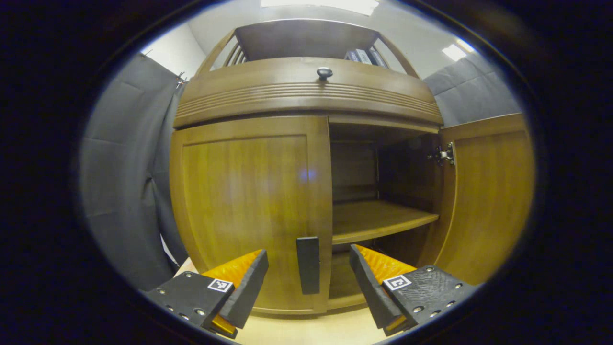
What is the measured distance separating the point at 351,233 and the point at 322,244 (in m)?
0.067

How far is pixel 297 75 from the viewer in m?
0.221

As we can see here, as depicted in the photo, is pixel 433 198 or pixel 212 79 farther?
pixel 433 198

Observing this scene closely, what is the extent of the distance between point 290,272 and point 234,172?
0.748 feet

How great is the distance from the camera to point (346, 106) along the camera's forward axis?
22.7 centimetres

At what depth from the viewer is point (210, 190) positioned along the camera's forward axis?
21.6cm

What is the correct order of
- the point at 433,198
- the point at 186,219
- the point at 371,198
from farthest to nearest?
the point at 371,198 → the point at 433,198 → the point at 186,219

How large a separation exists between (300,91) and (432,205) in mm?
424

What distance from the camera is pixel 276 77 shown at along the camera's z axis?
0.718 ft

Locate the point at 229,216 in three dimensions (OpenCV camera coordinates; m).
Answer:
(-0.126, 0.079, 0.220)

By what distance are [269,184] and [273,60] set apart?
0.277 metres

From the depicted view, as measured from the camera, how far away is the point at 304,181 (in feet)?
0.753

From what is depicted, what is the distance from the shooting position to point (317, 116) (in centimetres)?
22.8

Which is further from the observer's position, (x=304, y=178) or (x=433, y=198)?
(x=433, y=198)

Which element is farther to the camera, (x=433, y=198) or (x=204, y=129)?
(x=433, y=198)

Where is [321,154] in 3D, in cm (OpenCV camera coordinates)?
(2.3, -3.5, 23.1)

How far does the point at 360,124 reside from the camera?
250 millimetres

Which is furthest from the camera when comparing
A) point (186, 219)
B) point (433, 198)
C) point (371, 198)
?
point (371, 198)

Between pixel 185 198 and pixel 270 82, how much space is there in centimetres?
27.9

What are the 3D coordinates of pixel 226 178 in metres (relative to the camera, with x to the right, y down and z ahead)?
(-0.125, 0.006, 0.218)

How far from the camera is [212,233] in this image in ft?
0.713

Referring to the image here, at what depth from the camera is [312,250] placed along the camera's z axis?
211 mm

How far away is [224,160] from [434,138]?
0.459 meters
